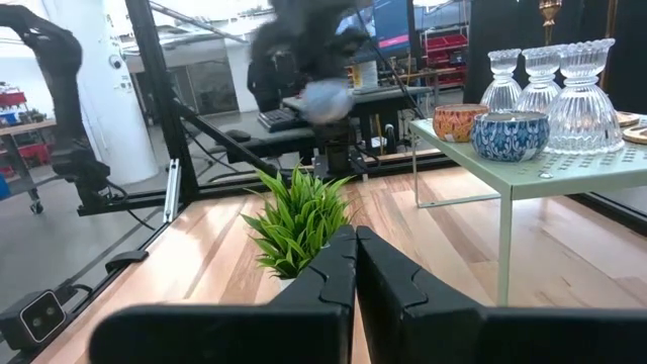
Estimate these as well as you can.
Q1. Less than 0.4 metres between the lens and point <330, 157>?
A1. No

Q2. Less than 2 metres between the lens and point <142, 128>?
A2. No

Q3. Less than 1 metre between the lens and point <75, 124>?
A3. Yes

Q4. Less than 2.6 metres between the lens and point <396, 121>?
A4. Yes

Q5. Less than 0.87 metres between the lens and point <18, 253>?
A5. No

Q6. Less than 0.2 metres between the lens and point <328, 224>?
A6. No

